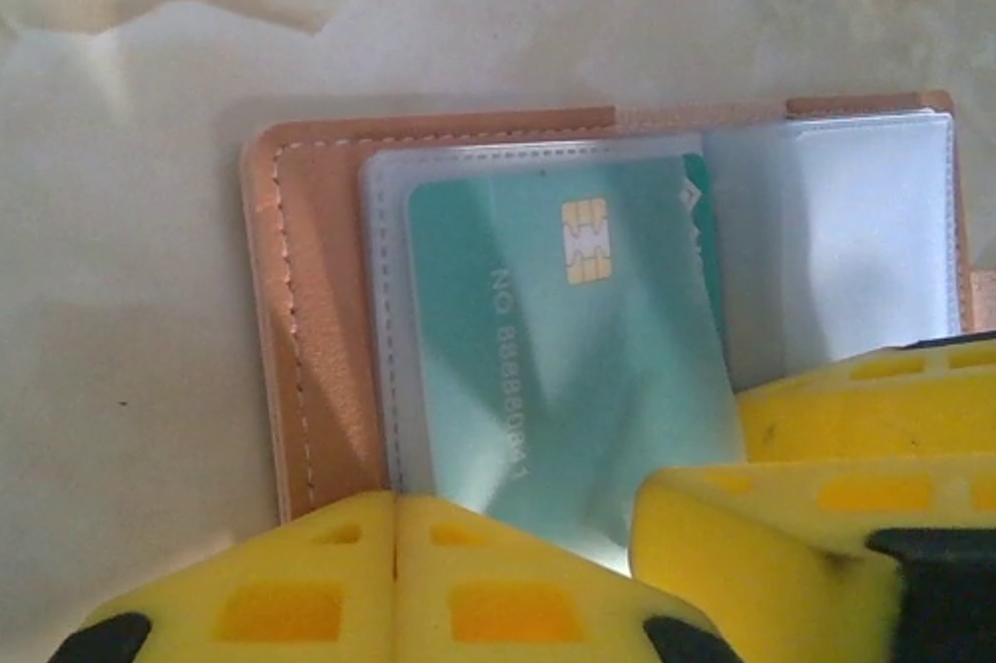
The wallet lies to the gripper's left.
Getting the fingertips onto the teal credit card requires moving 1 inch to the right, 1 inch up and 1 inch forward.
